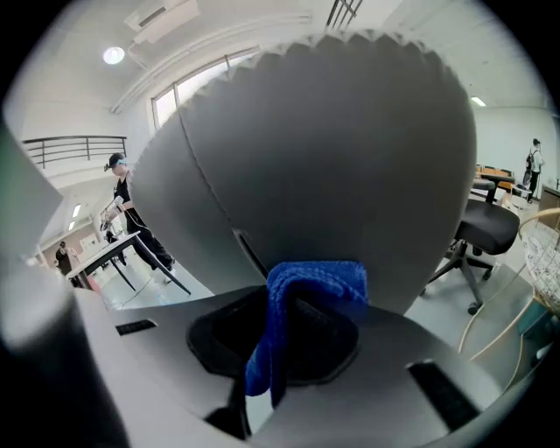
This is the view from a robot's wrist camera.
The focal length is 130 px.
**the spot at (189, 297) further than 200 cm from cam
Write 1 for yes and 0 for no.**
0

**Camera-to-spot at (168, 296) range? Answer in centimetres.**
109.6 cm

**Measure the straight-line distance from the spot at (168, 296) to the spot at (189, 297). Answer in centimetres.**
35.1 cm

